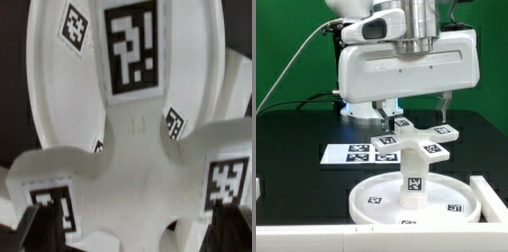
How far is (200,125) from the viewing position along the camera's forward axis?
0.21 m

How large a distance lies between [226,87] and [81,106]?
0.16 metres

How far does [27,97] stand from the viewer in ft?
0.64

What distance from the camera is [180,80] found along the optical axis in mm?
199

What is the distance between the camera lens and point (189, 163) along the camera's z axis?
3.52 inches

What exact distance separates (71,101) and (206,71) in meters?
0.15

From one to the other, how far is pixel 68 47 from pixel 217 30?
0.501ft

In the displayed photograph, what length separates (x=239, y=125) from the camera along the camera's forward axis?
9.0 cm

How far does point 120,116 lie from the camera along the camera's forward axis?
8.0 centimetres

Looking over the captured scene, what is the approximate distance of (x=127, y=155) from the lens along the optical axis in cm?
8.5

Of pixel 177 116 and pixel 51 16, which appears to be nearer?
pixel 51 16

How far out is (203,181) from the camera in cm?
9.3

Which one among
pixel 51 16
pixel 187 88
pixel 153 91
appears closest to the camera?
pixel 153 91

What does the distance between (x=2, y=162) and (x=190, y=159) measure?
217 mm

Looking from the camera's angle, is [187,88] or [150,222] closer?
[150,222]

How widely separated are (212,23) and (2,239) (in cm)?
29.2

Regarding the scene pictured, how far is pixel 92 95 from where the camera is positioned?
7.73 inches

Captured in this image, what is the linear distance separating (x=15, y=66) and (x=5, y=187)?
75 millimetres

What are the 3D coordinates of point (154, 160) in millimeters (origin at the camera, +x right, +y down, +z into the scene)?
(13, 10, 86)

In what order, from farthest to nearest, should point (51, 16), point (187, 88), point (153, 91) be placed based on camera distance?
point (187, 88) → point (51, 16) → point (153, 91)

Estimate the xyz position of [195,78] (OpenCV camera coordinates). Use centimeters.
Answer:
(7.5, -2.9, 19.9)

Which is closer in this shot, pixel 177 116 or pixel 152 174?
pixel 152 174

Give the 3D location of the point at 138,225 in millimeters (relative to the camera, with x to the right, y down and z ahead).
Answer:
(6, 31, 96)
